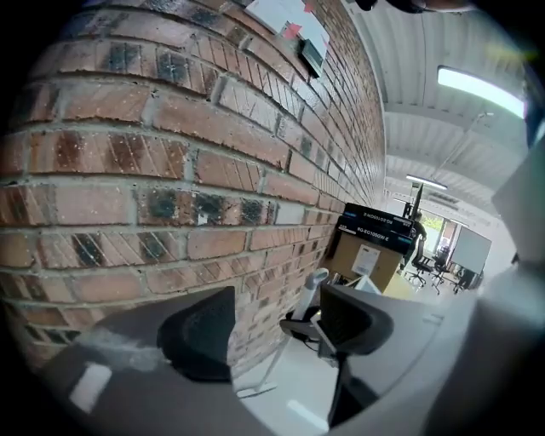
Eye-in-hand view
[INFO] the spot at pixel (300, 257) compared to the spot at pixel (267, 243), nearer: spot at pixel (267, 243)
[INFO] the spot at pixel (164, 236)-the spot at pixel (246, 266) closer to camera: spot at pixel (164, 236)
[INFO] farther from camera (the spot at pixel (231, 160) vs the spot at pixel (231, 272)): spot at pixel (231, 272)
